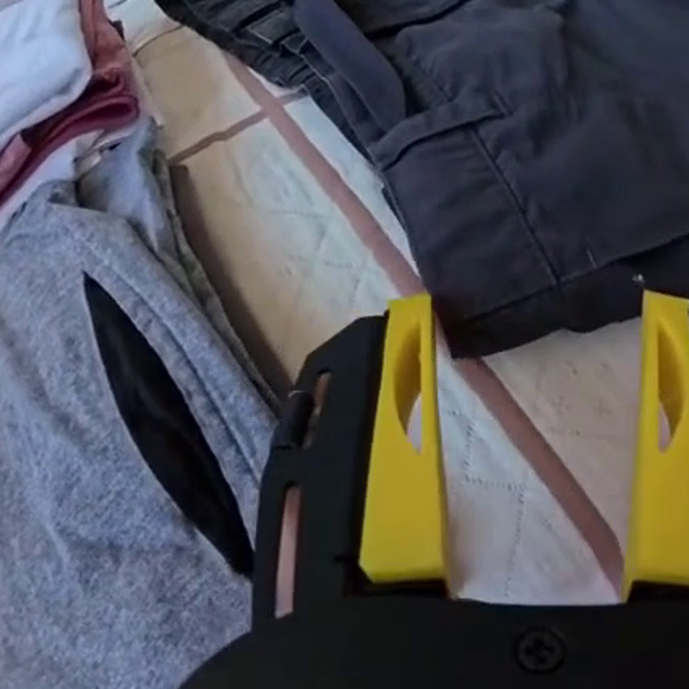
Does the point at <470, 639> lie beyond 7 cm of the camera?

no

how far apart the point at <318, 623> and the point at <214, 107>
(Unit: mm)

Roughly 355 mm in a straight line.

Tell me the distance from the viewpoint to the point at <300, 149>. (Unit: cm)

Roughly 28.1 cm from the viewpoint.

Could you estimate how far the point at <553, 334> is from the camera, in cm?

The depth is 20.1 cm.

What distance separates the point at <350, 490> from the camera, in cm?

7.9 cm from the camera.

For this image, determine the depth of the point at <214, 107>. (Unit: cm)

About 32.5 cm.

